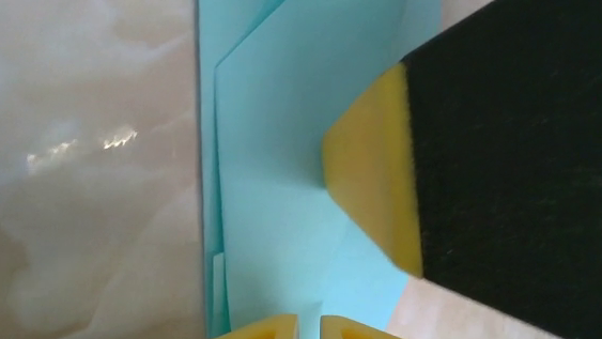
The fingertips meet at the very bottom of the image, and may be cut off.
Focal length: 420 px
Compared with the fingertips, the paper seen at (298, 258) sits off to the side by 0.3 centimeters left.
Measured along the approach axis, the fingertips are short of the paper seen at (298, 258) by 2.1 centimeters.
